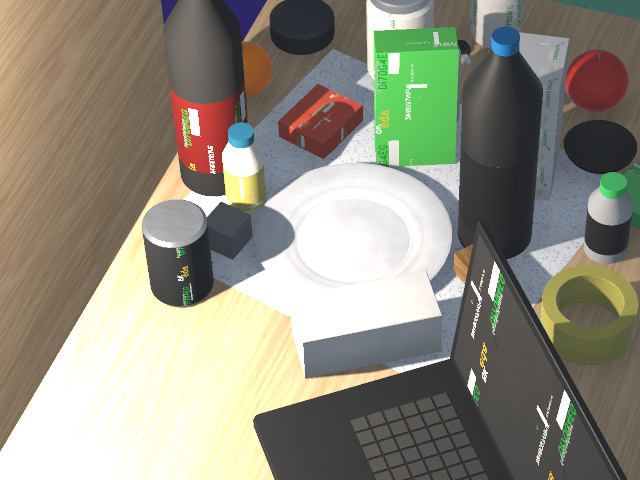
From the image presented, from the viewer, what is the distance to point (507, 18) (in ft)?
7.923

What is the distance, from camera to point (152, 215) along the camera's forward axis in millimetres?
2122

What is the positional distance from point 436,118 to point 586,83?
0.672 feet

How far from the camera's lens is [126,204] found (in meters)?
2.870

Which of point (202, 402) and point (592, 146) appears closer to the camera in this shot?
point (202, 402)

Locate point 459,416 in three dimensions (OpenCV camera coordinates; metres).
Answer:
(0.151, 0.191, 2.042)

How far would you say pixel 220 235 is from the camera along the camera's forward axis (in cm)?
219.9

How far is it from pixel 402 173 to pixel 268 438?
0.421 meters

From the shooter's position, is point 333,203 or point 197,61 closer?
point 197,61

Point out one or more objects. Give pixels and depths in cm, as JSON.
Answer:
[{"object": "box", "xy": [415, 96], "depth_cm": 222.9}]

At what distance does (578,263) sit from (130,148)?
875 millimetres

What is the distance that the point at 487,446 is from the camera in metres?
2.014

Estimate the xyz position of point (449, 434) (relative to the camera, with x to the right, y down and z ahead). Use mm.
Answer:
(139, 209, 2026)

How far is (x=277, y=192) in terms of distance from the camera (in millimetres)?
2272

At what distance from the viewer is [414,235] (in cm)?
223.0

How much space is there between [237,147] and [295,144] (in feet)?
0.561

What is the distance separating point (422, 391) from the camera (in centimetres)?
206.6
